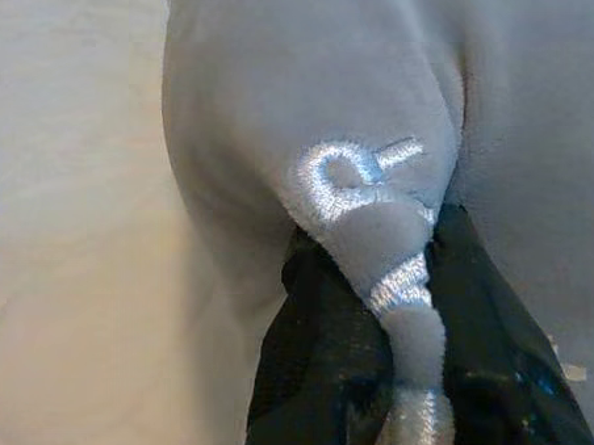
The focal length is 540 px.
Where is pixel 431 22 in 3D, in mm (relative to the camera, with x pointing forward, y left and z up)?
(100, -26, 39)

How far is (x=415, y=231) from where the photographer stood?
69 millimetres

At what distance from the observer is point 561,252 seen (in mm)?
95

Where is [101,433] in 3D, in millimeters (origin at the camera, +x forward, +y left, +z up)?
(269, 92, -100)

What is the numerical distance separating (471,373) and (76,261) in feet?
1.08

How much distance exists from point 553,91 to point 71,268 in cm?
31.2

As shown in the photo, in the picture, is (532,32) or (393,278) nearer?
(393,278)

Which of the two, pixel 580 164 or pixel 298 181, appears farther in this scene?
pixel 580 164

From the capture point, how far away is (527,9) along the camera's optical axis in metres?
0.11

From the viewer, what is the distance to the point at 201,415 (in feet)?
0.89

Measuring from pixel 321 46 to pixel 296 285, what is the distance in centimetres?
4.6

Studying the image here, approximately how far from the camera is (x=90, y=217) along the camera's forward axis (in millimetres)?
375

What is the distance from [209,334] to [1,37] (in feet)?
1.50

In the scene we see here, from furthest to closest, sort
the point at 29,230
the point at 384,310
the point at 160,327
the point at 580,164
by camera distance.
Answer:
the point at 29,230 > the point at 160,327 > the point at 580,164 > the point at 384,310

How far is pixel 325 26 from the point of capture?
0.10m

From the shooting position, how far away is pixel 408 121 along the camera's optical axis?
8.4 centimetres

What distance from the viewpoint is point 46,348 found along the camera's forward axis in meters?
0.30

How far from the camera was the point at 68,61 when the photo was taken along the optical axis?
53.7cm

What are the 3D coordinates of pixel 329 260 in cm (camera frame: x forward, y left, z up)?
(7.0, -0.4, -0.5)

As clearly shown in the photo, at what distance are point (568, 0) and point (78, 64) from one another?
1.681ft

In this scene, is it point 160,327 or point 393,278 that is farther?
point 160,327

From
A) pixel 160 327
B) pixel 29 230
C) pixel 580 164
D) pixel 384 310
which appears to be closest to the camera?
pixel 384 310

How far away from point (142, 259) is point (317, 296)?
0.30m
